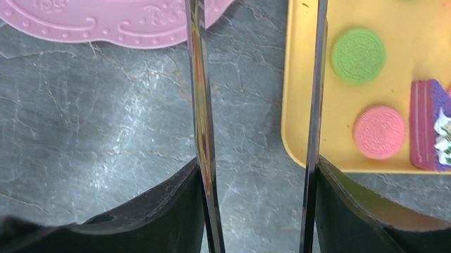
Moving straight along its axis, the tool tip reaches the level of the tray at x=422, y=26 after 0.137 m.
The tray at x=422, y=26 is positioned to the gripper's right.
